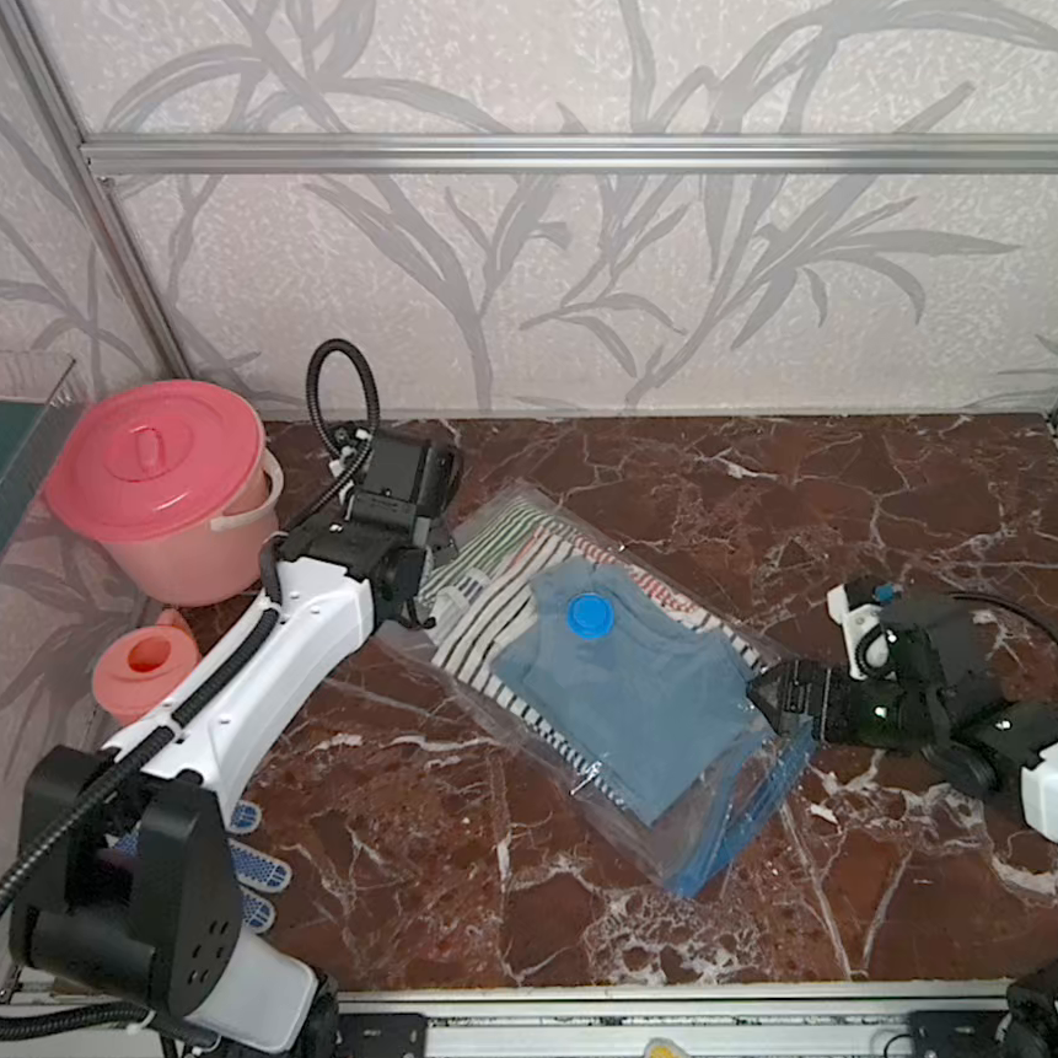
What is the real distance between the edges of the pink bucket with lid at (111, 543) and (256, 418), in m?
0.188
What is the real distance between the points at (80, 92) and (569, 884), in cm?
92.1
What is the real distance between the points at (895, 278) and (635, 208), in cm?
33.8
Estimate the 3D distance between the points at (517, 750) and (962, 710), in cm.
44.7
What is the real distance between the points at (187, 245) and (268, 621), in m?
0.703
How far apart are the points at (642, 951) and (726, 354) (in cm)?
72.7
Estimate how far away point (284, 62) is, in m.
0.903
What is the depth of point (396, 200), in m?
1.027
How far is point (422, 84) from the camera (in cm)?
92.4
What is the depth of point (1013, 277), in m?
1.115
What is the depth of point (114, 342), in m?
1.065
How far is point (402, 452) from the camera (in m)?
0.664
